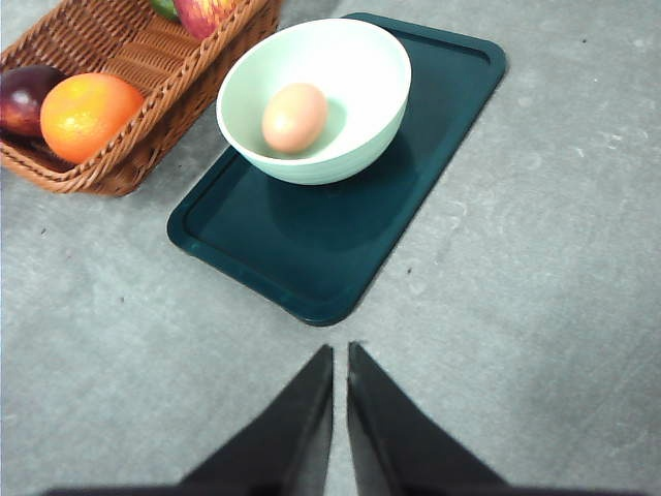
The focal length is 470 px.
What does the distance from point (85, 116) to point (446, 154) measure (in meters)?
0.262

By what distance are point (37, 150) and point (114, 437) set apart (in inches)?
10.28

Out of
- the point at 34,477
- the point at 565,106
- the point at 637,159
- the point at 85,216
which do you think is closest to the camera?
the point at 34,477

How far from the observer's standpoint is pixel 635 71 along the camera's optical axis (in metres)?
0.345

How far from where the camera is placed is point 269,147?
1.115 ft

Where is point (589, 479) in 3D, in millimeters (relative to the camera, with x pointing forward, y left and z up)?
(232, -124, -116)

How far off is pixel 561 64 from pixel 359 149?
192mm

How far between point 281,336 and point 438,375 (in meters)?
0.100

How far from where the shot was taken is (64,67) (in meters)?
0.454

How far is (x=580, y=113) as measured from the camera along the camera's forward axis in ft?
1.106

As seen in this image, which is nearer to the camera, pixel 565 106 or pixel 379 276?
pixel 379 276

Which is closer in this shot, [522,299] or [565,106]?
[522,299]

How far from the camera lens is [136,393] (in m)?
0.299

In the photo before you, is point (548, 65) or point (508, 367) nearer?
point (508, 367)

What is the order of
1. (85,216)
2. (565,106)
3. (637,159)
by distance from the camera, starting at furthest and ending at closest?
(85,216) > (565,106) > (637,159)

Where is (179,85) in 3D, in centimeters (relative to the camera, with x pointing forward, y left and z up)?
(34.3, 11.7, 11.8)

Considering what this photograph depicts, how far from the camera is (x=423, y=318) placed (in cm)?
28.7

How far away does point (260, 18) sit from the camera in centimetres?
40.7

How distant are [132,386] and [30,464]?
76mm

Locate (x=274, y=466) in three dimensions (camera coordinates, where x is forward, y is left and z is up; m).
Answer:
(0.071, 0.010, -0.033)

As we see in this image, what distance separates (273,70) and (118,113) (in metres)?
0.119

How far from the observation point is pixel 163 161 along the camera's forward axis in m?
0.394

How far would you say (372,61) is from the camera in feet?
1.111
